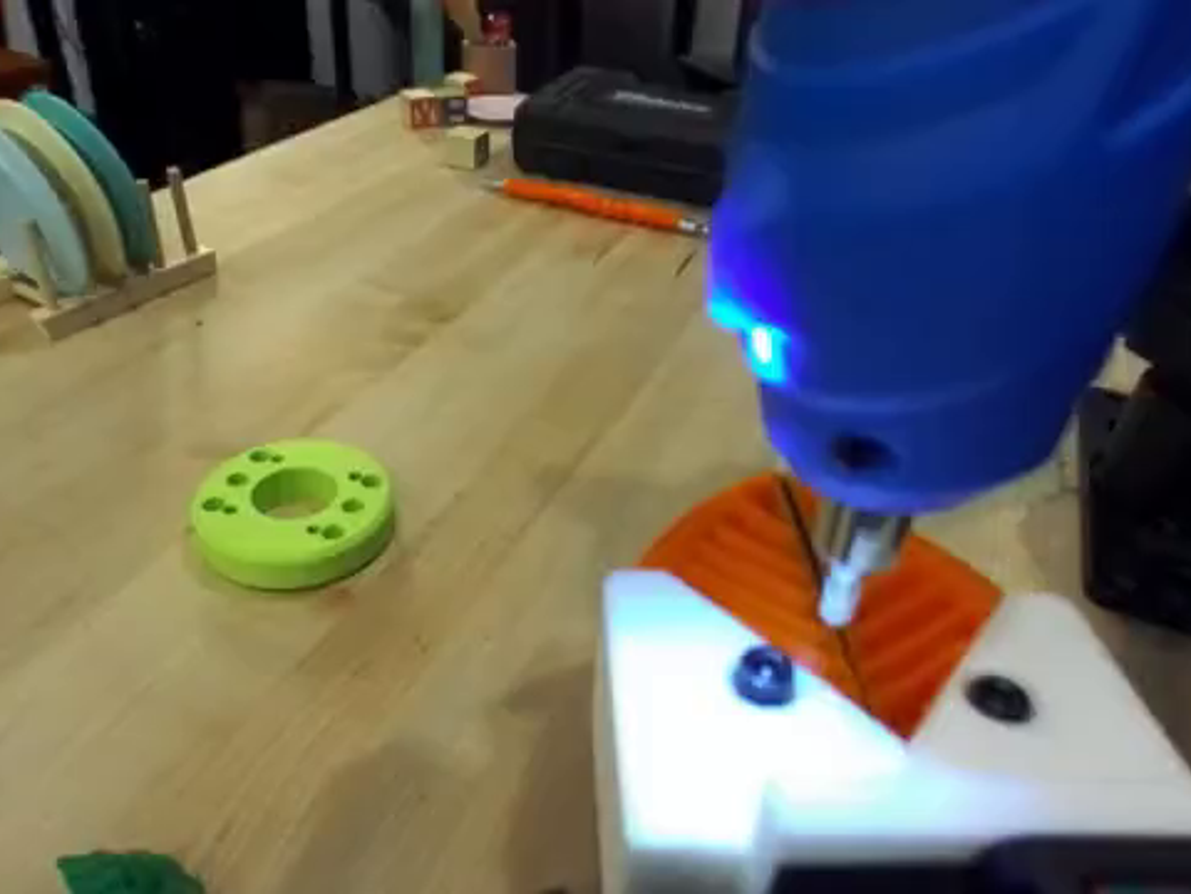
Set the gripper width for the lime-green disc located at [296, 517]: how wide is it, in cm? My estimate is 8.7 cm.
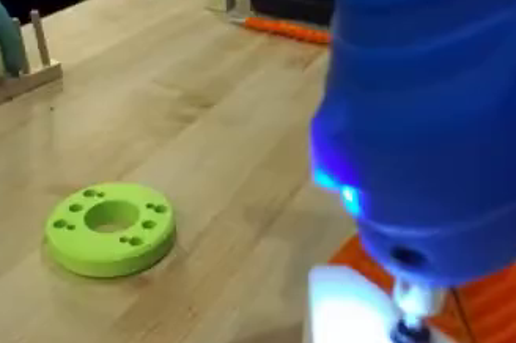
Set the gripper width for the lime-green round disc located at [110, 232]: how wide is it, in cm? My estimate is 8.8 cm.
